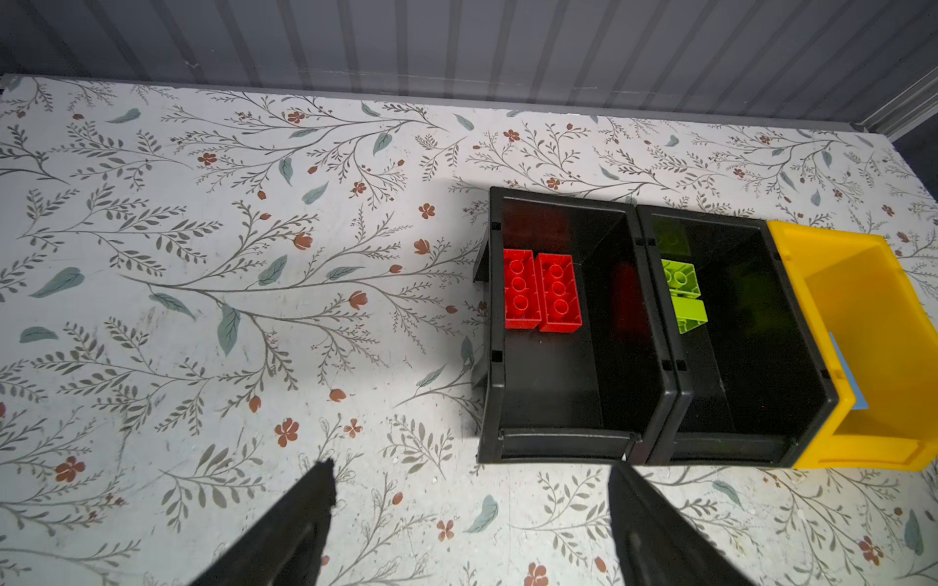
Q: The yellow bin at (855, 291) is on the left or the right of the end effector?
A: right
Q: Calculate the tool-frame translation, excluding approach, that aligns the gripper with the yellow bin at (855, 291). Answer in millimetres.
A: right by 359 millimetres and down by 49 millimetres
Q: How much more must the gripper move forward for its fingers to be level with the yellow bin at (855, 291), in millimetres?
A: about 209 millimetres
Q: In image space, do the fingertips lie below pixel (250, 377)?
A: yes
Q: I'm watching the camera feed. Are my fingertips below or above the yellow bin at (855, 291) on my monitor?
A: below
